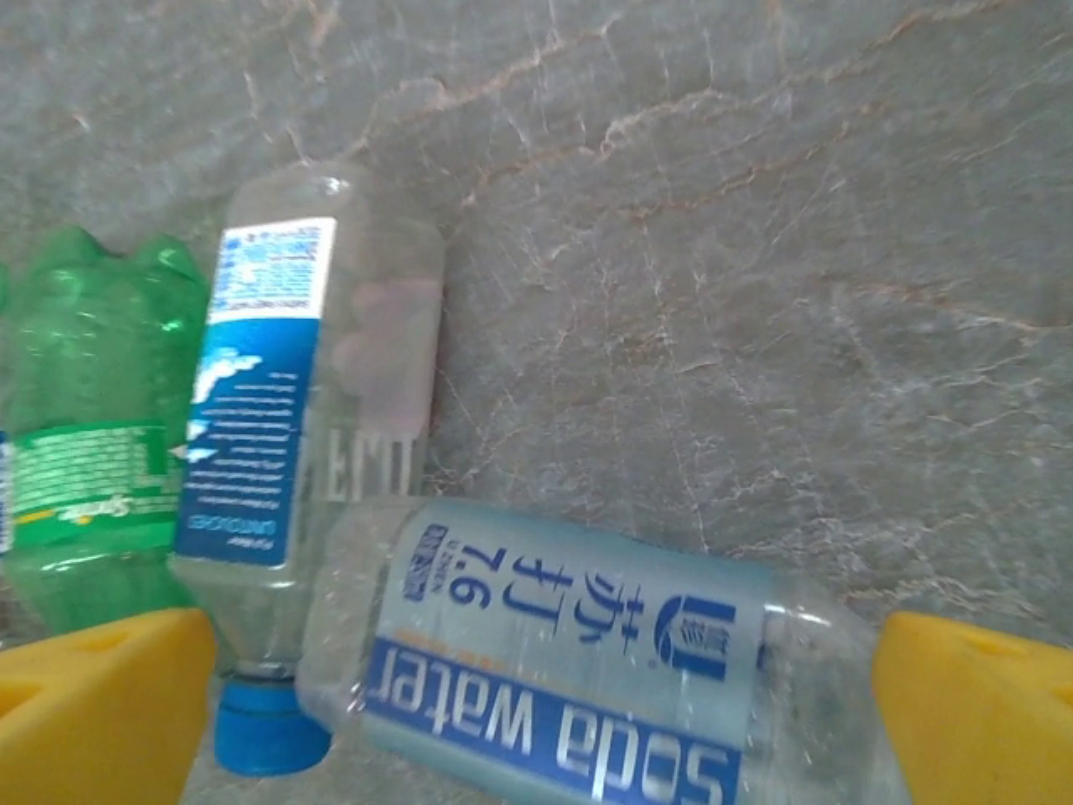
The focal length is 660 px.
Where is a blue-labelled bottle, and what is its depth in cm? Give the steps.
Position in the image: (311, 406)
Opposite edges: (261, 773), (344, 163)
Apparent size = sqrt((344 - 261)^2 + (773 - 163)^2) = 616 px
True size: about 16.2 cm
Distance from the camera = focal length * true size / apparent size = 660 * 16.2 / 616 = 17.4 cm
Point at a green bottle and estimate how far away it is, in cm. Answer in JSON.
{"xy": [106, 326], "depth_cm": 19.4}
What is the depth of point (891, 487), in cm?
15.9
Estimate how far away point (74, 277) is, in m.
0.197
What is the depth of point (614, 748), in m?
0.117
